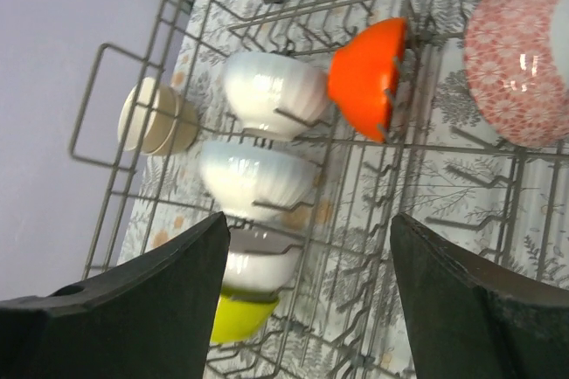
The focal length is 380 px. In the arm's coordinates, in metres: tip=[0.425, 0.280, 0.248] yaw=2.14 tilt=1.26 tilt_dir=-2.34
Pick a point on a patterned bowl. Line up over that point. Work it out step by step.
Patterned bowl: at (550, 40)
Going straight down, the gripper lands at: (472, 260)
Gap right in the picture ≈ 0.091 m
Gap up in the picture ≈ 0.109 m
Picture right, in the arm's axes = (cos(yaw), sin(yaw)) = (cos(2.14), sin(2.14)) = (-0.539, 0.842)
Picture up, in the arm's axes = (-sin(yaw), cos(yaw)) = (-0.842, -0.539)
Move = gap right × picture right + gap up × picture up = 0.091 × (-0.539, 0.842) + 0.109 × (-0.842, -0.539) = (-0.141, 0.018) m
Target = tip + move = (0.425, 0.280) + (-0.141, 0.018) = (0.284, 0.298) m
Length of the move = √((-0.141)² + 0.018²) = 0.142 m
Lined up to begin with (within 0.02 m)? 0.142 ≥ 0.02, so no
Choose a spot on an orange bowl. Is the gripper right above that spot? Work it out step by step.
Orange bowl: at (364, 72)
Going straight down, the gripper lands at: (472, 260)
Gap right in the picture ≈ -0.034 m
Gap up in the picture ≈ 0.142 m
Picture right, in the arm's axes = (cos(yaw), sin(yaw)) = (cos(2.14), sin(2.14)) = (-0.539, 0.842)
Picture up, in the arm's axes = (-sin(yaw), cos(yaw)) = (-0.842, -0.539)
Move = gap right × picture right + gap up × picture up = -0.034 × (-0.539, 0.842) + 0.142 × (-0.842, -0.539) = (-0.101, -0.105) m
Target = tip + move = (0.425, 0.280) + (-0.101, -0.105) = (0.324, 0.175) m
Length of the move = √((-0.101)² + (-0.105)²) = 0.146 m
Lined up (within 0.02 m)? 0.146 ≥ 0.02, so no
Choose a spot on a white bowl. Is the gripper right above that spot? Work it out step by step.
White bowl: at (272, 82)
Going straight down, the gripper lands at: (472, 260)
Gap right in the picture ≈ -0.119 m
Gap up in the picture ≈ 0.157 m
Picture right, in the arm's axes = (cos(yaw), sin(yaw)) = (cos(2.14), sin(2.14)) = (-0.539, 0.842)
Picture up, in the arm's axes = (-sin(yaw), cos(yaw)) = (-0.842, -0.539)
Move = gap right × picture right + gap up × picture up = -0.119 × (-0.539, 0.842) + 0.157 × (-0.842, -0.539) = (-0.068, -0.185) m
Target = tip + move = (0.425, 0.280) + (-0.068, -0.185) = (0.357, 0.095) m
Length of the move = √((-0.068)² + (-0.185)²) = 0.197 m
Lined up (within 0.02 m)? 0.197 ≥ 0.02, so no
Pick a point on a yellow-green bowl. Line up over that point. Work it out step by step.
Yellow-green bowl: at (240, 315)
Going straight down, the gripper lands at: (472, 260)
Gap right in the picture ≈ -0.175 m
Gap up in the picture ≈ -0.045 m
Picture right, in the arm's axes = (cos(yaw), sin(yaw)) = (cos(2.14), sin(2.14)) = (-0.539, 0.842)
Picture up, in the arm's axes = (-sin(yaw), cos(yaw)) = (-0.842, -0.539)
Move = gap right × picture right + gap up × picture up = -0.175 × (-0.539, 0.842) + (-0.045) × (-0.842, -0.539) = (0.132, -0.123) m
Target = tip + move = (0.425, 0.280) + (0.132, -0.123) = (0.557, 0.157) m
Length of the move = √(0.132² + (-0.123)²) = 0.180 m
Lined up to begin with (within 0.02 m)? 0.180 ≥ 0.02, so no
